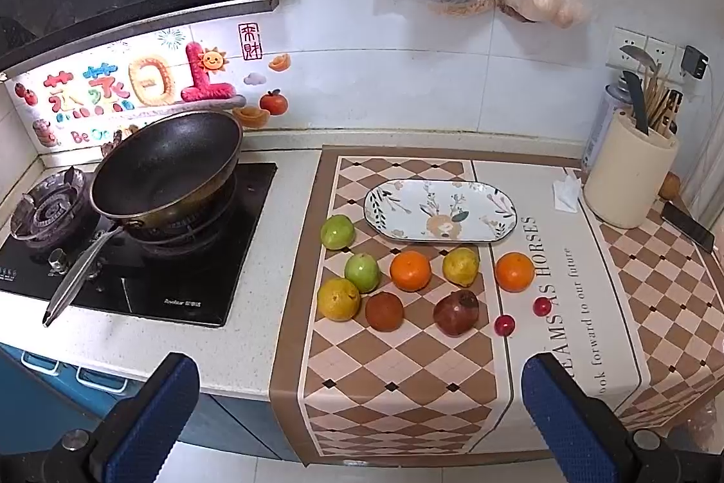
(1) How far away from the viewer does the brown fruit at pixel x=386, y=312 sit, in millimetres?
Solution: 539 mm.
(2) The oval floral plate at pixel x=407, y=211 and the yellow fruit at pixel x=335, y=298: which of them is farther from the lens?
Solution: The oval floral plate.
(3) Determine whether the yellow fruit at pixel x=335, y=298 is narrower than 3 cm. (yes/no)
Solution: No.
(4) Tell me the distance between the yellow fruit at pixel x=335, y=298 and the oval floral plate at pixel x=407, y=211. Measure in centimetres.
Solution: 24.8 cm.
